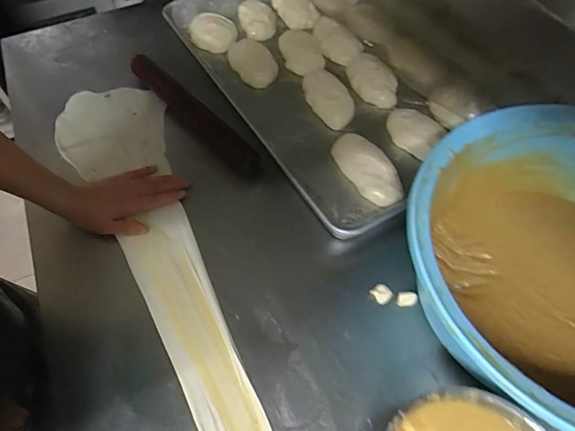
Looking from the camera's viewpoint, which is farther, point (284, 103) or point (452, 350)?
point (284, 103)

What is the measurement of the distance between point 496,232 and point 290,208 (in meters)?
0.27

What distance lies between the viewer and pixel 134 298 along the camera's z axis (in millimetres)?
481

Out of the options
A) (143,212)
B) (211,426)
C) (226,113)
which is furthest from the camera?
(226,113)

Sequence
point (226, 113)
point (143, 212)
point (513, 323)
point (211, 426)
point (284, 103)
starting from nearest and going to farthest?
point (211, 426), point (513, 323), point (143, 212), point (226, 113), point (284, 103)

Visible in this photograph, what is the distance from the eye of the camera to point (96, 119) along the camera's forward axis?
657mm

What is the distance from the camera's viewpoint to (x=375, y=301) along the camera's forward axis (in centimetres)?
49.2

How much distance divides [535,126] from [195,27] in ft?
2.04

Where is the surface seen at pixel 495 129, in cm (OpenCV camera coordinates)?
(24.4, -10.0, 48.3)

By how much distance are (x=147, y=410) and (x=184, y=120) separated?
44.2cm

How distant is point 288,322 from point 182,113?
0.39 metres

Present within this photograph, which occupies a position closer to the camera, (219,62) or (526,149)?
(526,149)

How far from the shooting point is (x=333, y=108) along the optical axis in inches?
25.01

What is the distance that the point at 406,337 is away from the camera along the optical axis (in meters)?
0.47

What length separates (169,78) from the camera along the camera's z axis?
2.230 ft

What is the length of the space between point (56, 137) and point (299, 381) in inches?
21.92

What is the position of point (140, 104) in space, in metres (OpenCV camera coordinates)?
(-0.264, -0.198, 0.670)

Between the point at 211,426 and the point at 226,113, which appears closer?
the point at 211,426

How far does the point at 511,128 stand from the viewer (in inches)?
19.26

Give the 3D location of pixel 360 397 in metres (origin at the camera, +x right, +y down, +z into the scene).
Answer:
(0.081, 0.205, 0.425)

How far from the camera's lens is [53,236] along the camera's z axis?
514 millimetres

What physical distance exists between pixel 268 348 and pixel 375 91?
0.45m

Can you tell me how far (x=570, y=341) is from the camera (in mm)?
447
